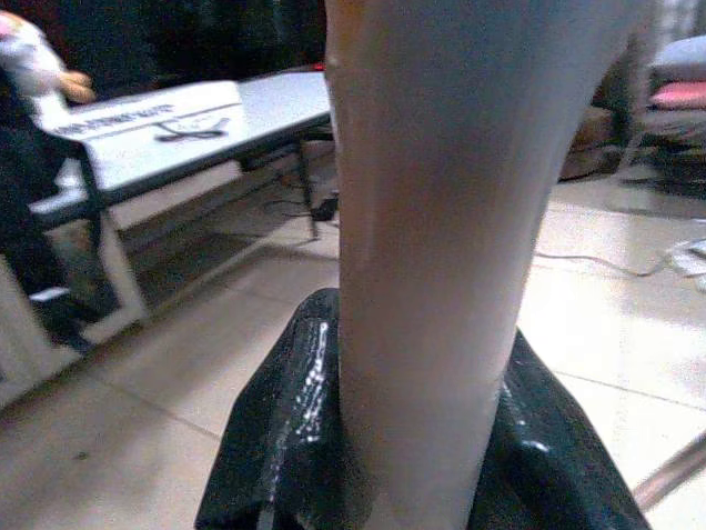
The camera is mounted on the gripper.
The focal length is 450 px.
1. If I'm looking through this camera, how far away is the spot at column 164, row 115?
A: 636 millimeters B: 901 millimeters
B: 901 millimeters
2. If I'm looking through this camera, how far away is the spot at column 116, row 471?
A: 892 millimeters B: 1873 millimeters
A: 892 millimeters
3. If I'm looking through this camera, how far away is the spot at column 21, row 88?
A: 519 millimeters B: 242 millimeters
A: 519 millimeters
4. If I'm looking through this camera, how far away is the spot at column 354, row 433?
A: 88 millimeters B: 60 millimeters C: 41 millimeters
B: 60 millimeters
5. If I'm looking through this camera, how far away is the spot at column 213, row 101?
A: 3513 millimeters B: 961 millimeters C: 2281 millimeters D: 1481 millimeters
B: 961 millimeters
